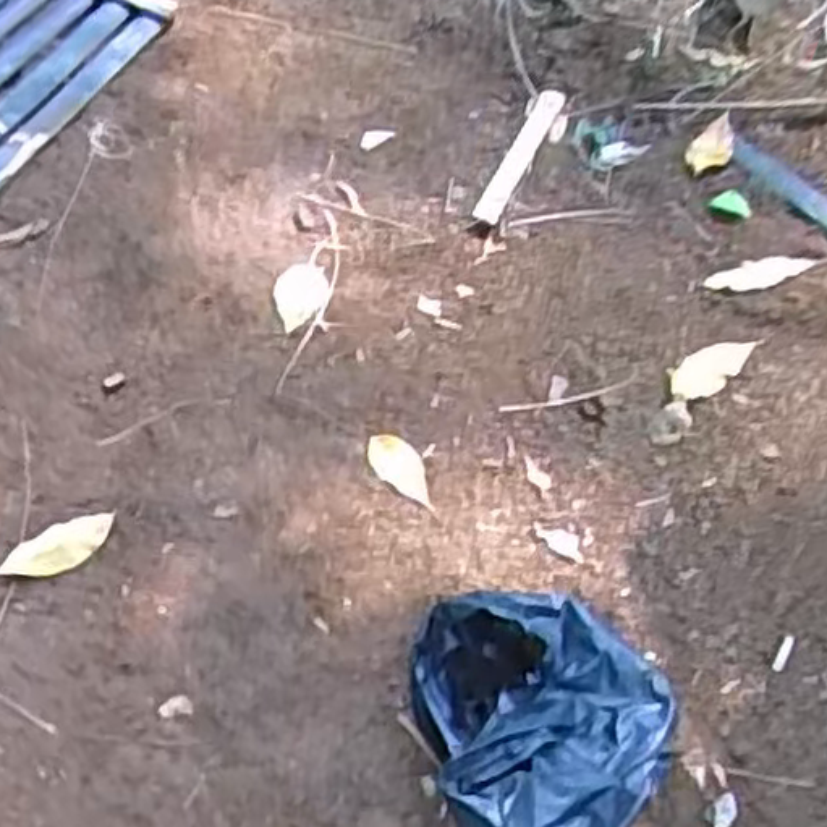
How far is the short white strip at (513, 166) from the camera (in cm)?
127.4
